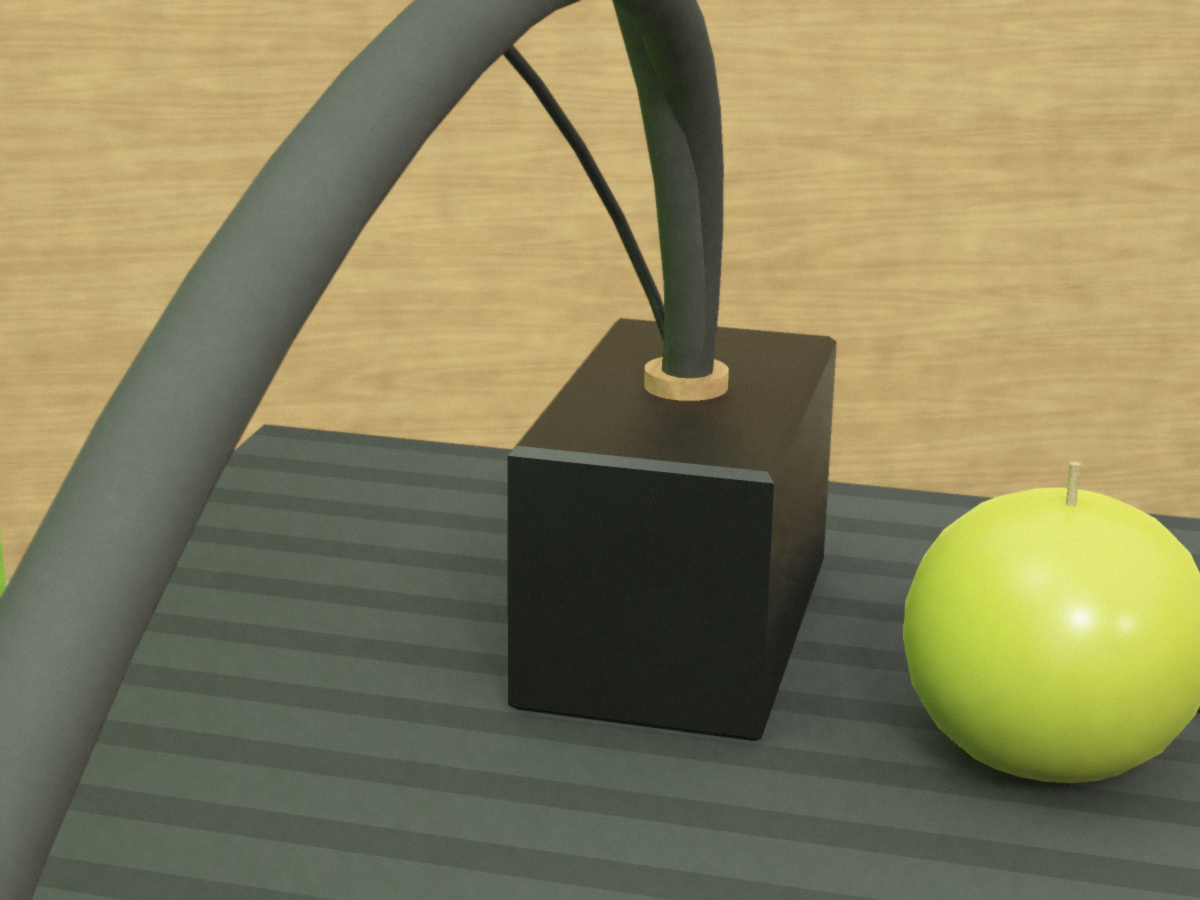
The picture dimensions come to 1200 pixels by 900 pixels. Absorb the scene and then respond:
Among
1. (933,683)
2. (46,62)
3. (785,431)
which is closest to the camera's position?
(933,683)

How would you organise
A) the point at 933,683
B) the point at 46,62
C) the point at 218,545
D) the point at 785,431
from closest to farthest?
the point at 933,683, the point at 785,431, the point at 218,545, the point at 46,62

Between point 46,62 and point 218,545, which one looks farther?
point 46,62

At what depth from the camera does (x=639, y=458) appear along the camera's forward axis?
0.470 metres

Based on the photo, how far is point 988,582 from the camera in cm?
44.6

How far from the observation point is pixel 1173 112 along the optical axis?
2531mm

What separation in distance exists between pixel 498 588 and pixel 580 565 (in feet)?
0.302

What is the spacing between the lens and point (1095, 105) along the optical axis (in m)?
2.512

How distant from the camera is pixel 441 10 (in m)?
0.263

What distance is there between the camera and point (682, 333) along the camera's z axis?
49.8 centimetres

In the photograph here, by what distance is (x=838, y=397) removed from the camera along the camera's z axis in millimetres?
2604

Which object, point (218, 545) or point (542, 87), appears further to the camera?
point (218, 545)

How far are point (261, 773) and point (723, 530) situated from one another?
0.407 ft

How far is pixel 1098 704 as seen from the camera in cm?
43.8

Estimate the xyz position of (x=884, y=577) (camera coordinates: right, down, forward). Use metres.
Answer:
(0.083, 0.037, 0.580)

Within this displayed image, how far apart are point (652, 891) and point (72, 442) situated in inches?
84.77

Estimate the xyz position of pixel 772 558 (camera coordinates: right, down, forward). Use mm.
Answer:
(41, 26, 472)

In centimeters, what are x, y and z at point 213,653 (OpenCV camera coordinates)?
(-10.3, 5.4, 52.8)

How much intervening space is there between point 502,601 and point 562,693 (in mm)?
71

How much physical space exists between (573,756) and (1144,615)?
0.456 feet

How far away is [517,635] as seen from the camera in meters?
0.492

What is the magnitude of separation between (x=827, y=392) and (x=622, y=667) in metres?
0.111
